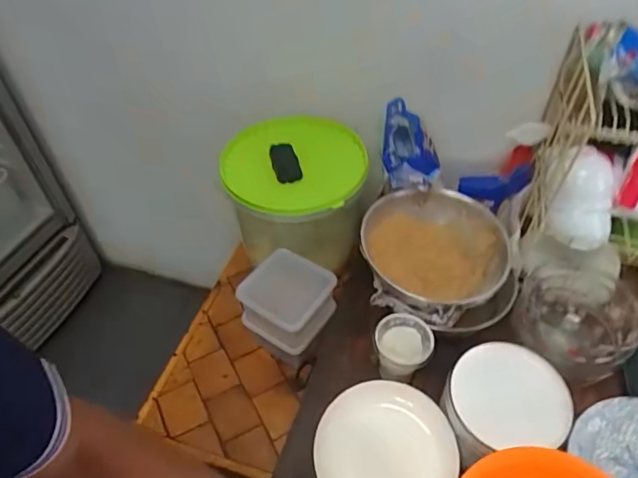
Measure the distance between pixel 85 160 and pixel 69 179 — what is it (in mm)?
126

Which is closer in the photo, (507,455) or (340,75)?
(507,455)

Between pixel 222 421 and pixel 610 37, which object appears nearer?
pixel 610 37

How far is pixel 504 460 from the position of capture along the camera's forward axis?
0.57 m

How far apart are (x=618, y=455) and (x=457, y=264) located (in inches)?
14.48

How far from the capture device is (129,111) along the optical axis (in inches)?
46.97

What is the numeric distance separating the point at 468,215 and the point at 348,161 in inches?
9.66

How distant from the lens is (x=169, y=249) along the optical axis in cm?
171.8

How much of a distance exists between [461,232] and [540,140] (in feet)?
0.81

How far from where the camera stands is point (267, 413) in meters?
0.89

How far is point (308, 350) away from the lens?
0.92 metres

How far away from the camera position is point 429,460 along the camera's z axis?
0.67 meters

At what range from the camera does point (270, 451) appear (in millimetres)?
850

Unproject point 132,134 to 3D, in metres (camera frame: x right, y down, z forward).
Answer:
(-0.499, -0.280, 1.297)

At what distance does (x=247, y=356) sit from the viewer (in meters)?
0.98

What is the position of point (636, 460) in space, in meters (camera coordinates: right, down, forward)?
(0.444, 0.309, 0.667)

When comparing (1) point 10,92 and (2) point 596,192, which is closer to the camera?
(2) point 596,192

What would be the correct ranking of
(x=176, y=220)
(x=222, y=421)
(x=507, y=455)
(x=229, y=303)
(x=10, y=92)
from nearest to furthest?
(x=507, y=455)
(x=222, y=421)
(x=229, y=303)
(x=10, y=92)
(x=176, y=220)

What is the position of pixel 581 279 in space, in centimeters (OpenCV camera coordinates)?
(45.0, 7.0, 82.3)

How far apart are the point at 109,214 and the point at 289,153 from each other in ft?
2.92

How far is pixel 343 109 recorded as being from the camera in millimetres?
932

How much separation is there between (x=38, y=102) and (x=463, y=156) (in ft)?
3.47

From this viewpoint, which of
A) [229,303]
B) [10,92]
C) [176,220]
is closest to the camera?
[229,303]
